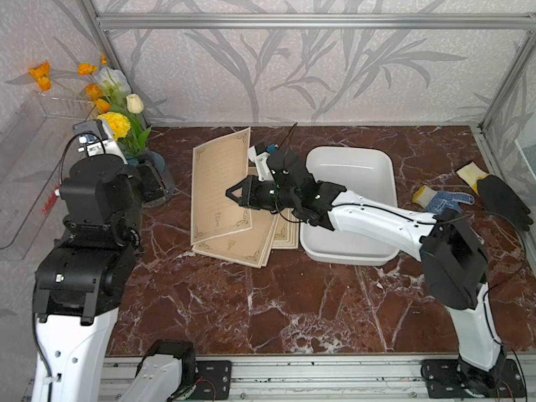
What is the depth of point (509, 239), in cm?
96.8
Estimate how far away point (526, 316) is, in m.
0.840
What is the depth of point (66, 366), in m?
0.363
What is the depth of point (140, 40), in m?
1.016
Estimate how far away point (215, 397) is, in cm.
72.5
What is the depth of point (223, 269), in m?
0.910
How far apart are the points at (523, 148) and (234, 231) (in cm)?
74.5
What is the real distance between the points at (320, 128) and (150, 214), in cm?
59.7
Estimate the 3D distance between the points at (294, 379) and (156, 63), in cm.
92.3
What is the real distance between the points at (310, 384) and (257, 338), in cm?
14.7
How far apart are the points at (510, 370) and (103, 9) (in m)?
1.297
